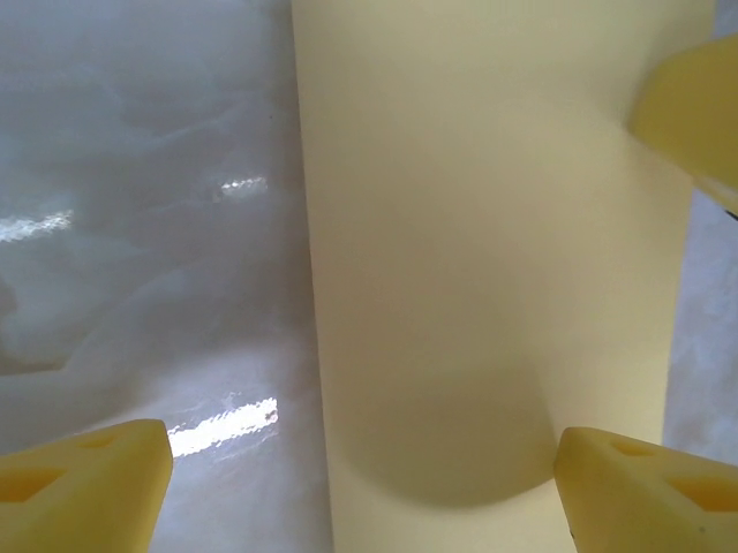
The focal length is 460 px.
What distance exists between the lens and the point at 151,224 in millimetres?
98

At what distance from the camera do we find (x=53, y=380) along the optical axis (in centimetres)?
9.6

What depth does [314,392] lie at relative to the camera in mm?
124

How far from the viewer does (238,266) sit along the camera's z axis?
0.108 metres

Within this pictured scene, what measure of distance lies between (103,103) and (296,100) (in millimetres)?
40

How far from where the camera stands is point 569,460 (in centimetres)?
9.0

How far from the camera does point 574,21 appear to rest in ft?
0.287

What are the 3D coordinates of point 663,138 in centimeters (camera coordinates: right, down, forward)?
(5.7, -2.7, 8.4)

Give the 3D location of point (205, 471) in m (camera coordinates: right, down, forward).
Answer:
(-0.040, 0.049, 0.115)

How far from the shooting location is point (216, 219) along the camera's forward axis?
10.3 cm

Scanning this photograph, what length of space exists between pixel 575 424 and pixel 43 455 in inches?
4.21

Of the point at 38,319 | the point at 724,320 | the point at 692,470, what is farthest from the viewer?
the point at 724,320

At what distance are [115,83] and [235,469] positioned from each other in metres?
0.095

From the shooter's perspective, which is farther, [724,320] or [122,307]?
[724,320]

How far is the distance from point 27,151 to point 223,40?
0.045 meters

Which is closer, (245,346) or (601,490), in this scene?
(601,490)

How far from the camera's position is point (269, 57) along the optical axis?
0.331 feet

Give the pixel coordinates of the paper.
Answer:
(484, 232)
